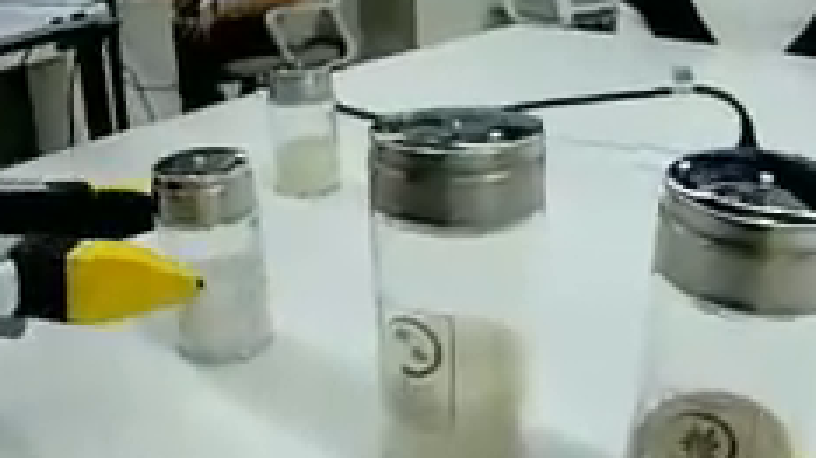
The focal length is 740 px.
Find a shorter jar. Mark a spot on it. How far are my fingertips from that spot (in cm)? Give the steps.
Where the fingertips would meet: pixel (430, 456), depth ≈ 12.8 cm
Shorter jar: pixel (299, 96), depth ≈ 49.0 cm
Ahead = object depth - fingertip depth = 49.0 - 12.8 = 36.2 cm
Right of the fingertips ≈ -5.7 cm
Down from the fingertips ≈ -9.5 cm
Total distance = √(ahead² + right² + down²) = √(36.2² + (-5.7)² + (-9.5)²) = 37.9 cm
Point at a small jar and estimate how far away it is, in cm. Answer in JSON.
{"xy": [761, 229], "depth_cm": 14.2}
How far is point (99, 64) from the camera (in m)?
0.90
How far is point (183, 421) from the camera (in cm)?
27.6
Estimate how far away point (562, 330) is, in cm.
32.6
